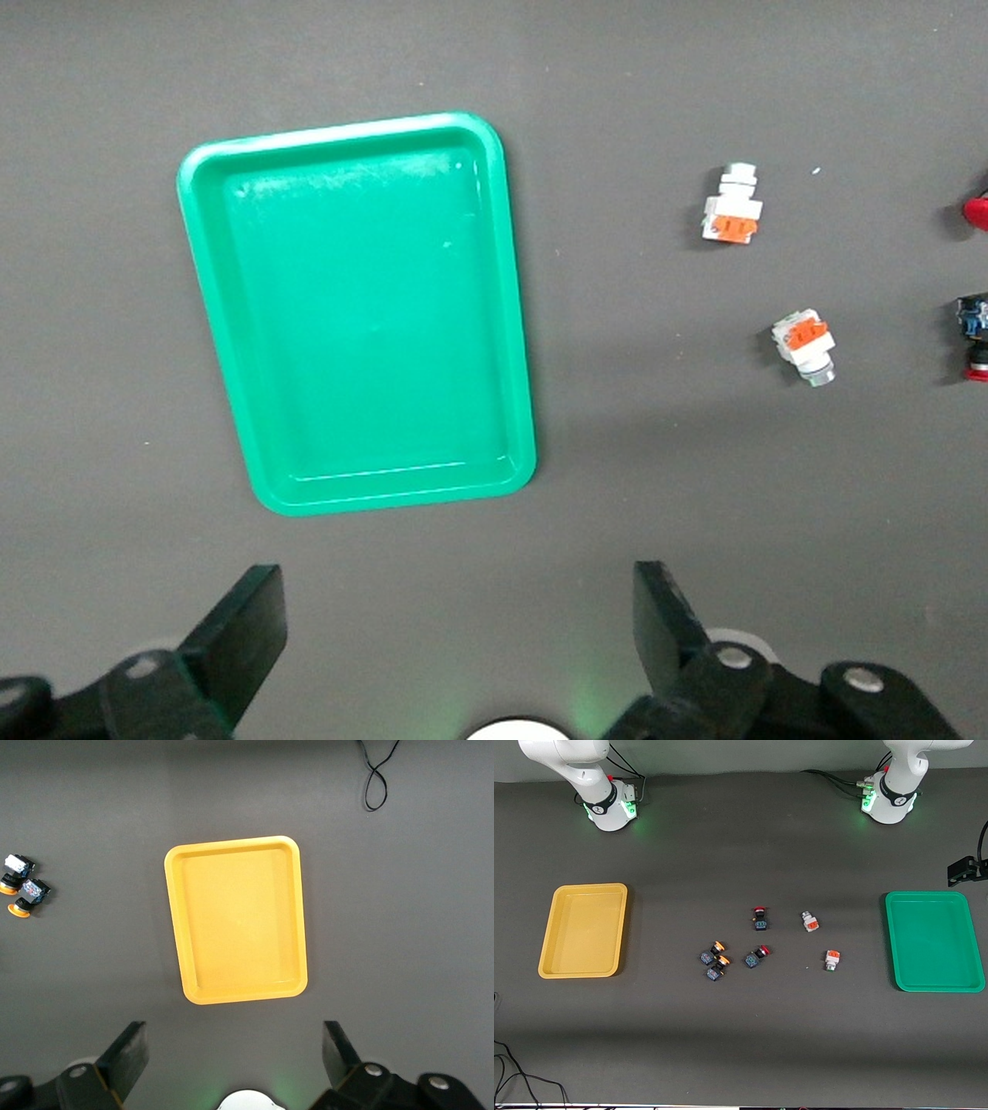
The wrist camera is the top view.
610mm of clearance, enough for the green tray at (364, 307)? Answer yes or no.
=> Yes.
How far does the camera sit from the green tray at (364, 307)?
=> The camera is 53.1cm from the green tray at (364, 307).
